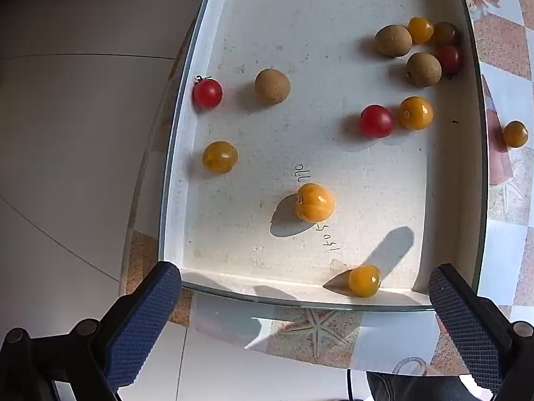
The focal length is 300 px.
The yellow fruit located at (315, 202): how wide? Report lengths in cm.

approximately 2.5 centimeters

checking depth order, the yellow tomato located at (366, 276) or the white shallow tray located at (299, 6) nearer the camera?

the yellow tomato

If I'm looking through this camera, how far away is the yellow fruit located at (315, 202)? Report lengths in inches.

approximately 7.1 inches

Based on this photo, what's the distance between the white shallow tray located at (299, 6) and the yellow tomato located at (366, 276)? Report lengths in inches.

approximately 8.6 inches

